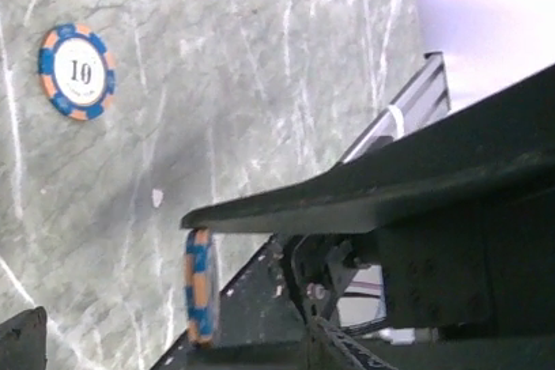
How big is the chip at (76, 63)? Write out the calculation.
Actual span ~ 4.0 cm
Opposite edges: (76, 23), (76, 119)
Span in pixels = 119 - 23 = 96 px
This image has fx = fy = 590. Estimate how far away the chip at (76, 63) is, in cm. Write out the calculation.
Depth = focal length * actual span / span in pixels = 590 * 4.0 / 96 = 24.6 cm
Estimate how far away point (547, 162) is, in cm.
14.5
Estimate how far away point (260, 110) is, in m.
0.37
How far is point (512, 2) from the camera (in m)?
0.56
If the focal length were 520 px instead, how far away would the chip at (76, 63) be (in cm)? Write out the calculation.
Depth = focal length * actual span / span in pixels = 520 * 4.0 / 96 = 21.7 cm
